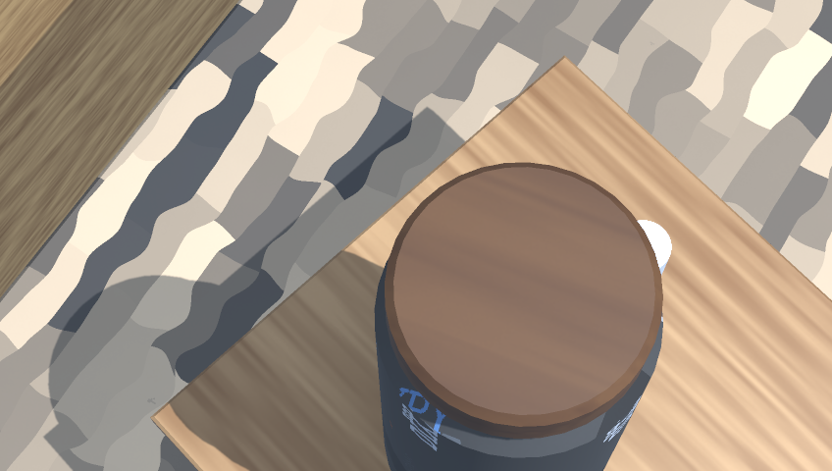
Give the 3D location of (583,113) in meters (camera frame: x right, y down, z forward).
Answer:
(0.054, -0.039, 0.510)

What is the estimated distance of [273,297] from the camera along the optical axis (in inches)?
23.79

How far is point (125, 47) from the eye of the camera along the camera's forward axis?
1.533 metres

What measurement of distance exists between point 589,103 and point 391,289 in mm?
186

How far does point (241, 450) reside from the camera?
1.547ft

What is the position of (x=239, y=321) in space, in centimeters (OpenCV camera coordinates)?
(-6.6, 3.2, 60.1)

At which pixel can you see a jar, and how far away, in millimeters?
(515, 324), 341 millimeters

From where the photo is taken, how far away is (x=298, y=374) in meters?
0.480

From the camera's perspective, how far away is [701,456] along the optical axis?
47.1cm

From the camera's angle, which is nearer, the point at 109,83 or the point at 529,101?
the point at 529,101

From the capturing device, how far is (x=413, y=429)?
1.214 feet

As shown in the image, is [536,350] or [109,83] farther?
[109,83]

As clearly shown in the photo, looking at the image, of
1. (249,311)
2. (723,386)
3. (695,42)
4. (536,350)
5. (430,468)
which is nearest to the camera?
(536,350)

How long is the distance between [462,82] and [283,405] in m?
0.203

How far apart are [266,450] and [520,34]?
9.48 inches

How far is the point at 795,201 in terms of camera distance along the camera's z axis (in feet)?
2.027

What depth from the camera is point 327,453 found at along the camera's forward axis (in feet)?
1.546

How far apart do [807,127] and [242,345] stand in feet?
0.868
